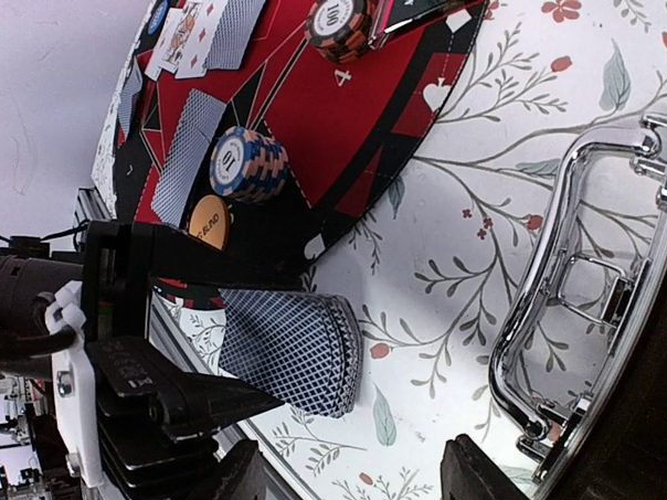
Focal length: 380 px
Question: Tell me whether the round red-and-black board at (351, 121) is above or below the gripper axis in the wrist view, and how far. Give it in mm.
Answer: 74 up

Question: Would the round red-and-black board remain out ahead of the end effector after it moves 300mm forward?
Answer: Nope

